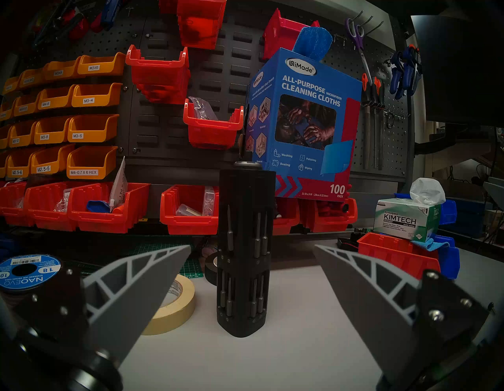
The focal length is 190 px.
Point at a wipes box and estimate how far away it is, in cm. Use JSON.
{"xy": [303, 103], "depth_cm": 29.8}
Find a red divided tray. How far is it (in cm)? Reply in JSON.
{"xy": [398, 251], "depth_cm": 30.9}
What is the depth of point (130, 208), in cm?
30.8
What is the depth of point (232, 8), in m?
0.442
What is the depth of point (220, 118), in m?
0.478
